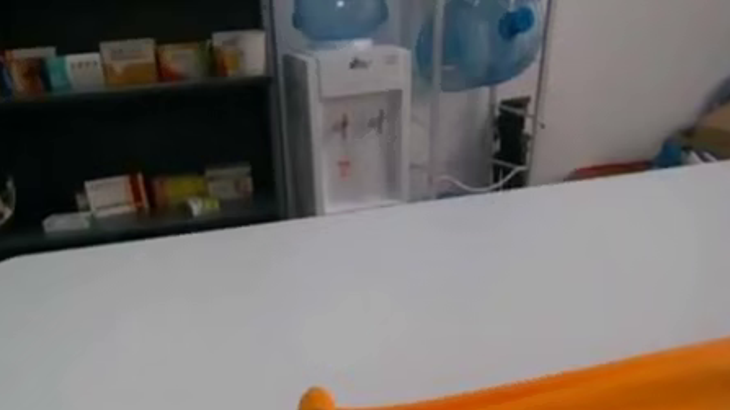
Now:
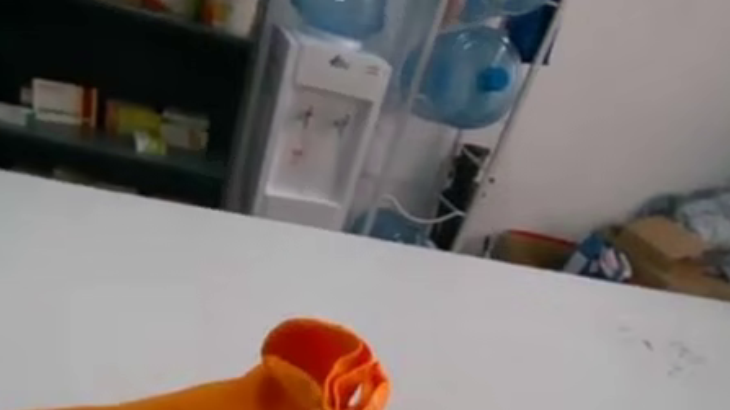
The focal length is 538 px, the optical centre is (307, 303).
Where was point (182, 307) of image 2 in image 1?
[333, 308]
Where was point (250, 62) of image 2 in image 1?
[272, 96]
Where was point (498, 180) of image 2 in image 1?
[548, 124]
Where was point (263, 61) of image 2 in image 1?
[283, 90]
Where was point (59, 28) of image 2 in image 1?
[93, 130]
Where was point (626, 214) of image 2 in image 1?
[694, 113]
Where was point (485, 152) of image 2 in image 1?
[526, 100]
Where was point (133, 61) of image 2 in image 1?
[164, 136]
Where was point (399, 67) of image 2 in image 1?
[414, 48]
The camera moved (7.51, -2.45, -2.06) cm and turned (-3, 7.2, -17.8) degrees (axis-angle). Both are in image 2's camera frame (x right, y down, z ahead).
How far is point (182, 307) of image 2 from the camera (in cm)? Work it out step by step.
In image 1: (333, 308)
Lens distortion: small
Corrected for the turn = (333, 308) rotated by (3, -7.2, 17.8) degrees = (268, 277)
Shift in x = 268 - 182 = 86 px
Pixels from centre = 268 - 307 = -39 px
Depth = (focal length · move right - pixels from centre · move ahead) / shift = (538 · 7.51 - (-39) · (-2.06)) / 86 = (4040.38 - 80.34) / 86 = 3960.04 / 86 = 46.0 cm
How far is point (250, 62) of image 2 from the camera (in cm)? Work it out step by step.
In image 1: (272, 96)
Lens distortion: small
Corrected for the turn = (272, 96) rotated by (3, -7.2, 17.8) degrees = (275, 50)
Shift in x = 275 - 250 = 25 px
Pixels from centre = 275 - 307 = -32 px
Depth = (focal length · move right - pixels from centre · move ahead) / shift = (538 · 7.51 - (-32) · (-2.06)) / 25 = (4040.38 - 65.92) / 25 = 3974.46 / 25 = 159.0 cm
